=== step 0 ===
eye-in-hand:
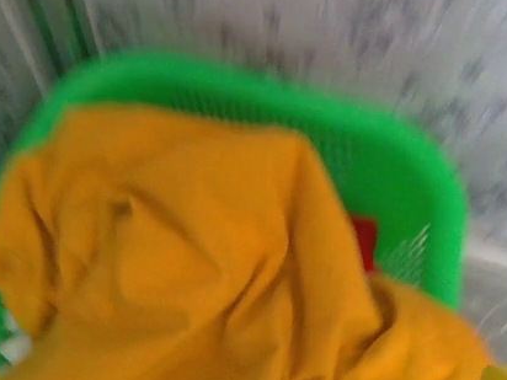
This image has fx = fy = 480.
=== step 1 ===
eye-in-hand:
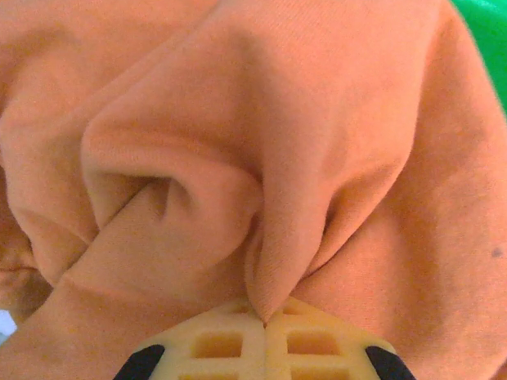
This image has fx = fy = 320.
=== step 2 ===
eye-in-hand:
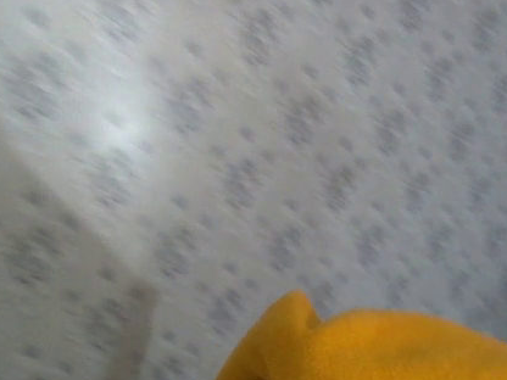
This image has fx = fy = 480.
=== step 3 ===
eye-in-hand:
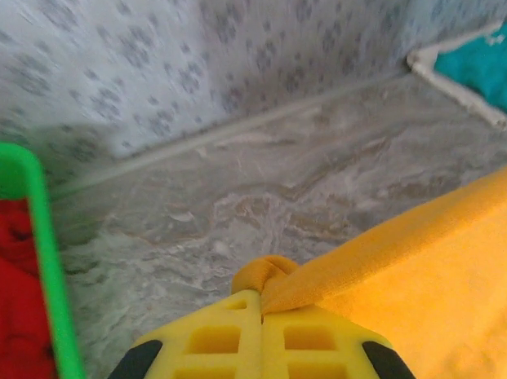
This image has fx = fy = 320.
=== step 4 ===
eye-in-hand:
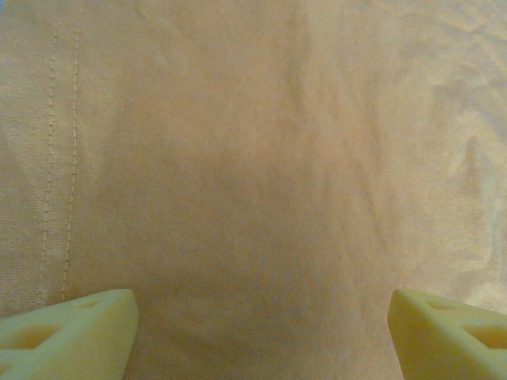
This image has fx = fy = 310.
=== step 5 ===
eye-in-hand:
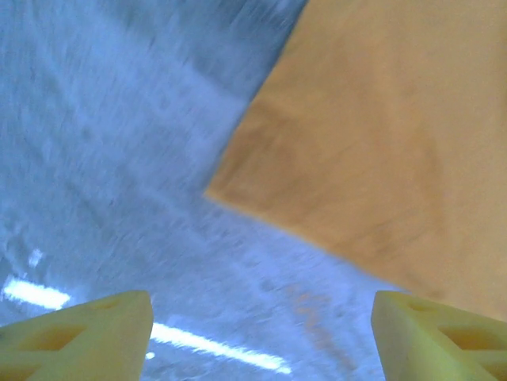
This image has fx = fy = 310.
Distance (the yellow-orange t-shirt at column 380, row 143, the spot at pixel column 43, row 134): 6.1 in
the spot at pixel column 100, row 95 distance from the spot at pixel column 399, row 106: 5.8 in
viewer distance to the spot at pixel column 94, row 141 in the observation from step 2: 15.2 in
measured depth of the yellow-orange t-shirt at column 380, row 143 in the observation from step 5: 6.5 in
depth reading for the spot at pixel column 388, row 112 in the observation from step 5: 6.5 in
